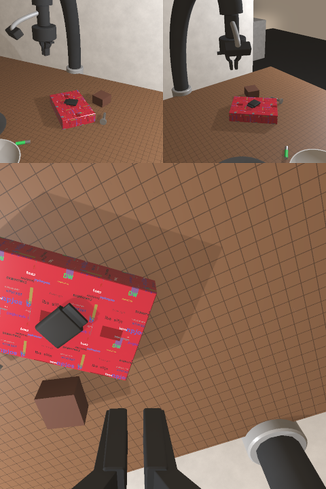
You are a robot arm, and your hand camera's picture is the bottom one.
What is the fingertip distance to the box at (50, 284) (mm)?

approx 198 millimetres

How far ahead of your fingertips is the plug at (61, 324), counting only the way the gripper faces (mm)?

About 169 millimetres.

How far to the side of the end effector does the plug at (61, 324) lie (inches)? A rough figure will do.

3 inches to the left, approximately.

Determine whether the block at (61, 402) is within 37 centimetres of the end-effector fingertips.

Yes.

